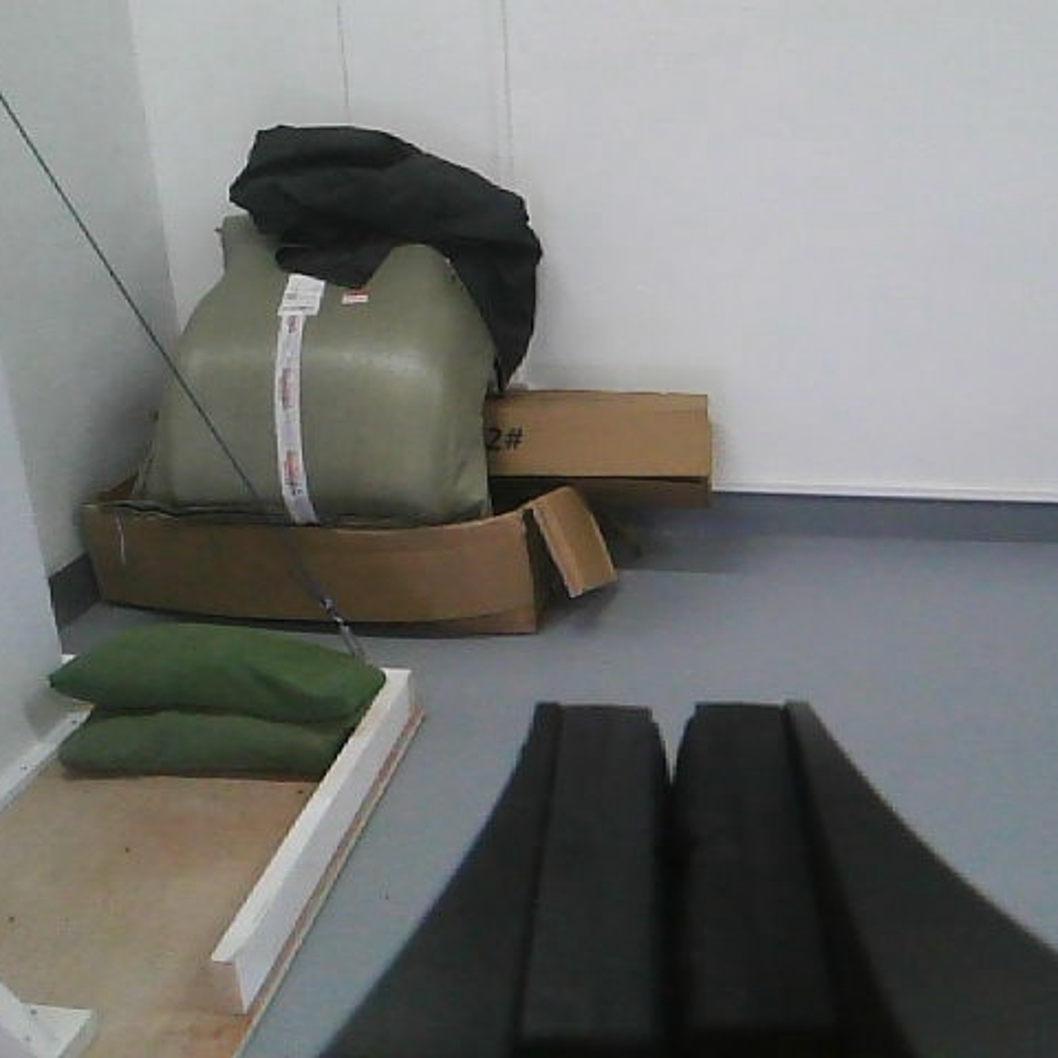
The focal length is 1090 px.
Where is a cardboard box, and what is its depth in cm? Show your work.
Location: (483, 574)
Edge pixels: (91, 555), (609, 560)
Size in pixels = √((609 − 91)² + (560 − 555)²) = 518 px
Actual size ≈ 97.1 cm
Distance from the camera = focal length × actual size / size in pixels = 1090 × 97.1 / 518 = 204.3 cm
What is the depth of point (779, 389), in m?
2.40
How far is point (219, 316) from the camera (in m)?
2.00
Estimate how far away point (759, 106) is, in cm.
220.5
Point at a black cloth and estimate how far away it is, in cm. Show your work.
Location: (347, 192)
Edge pixels: (250, 152), (535, 302)
Size in pixels = √((535 − 250)² + (302 − 152)²) = 322 px
Actual size ≈ 59.7 cm
Distance from the camera = focal length × actual size / size in pixels = 1090 × 59.7 / 322 = 202.1 cm
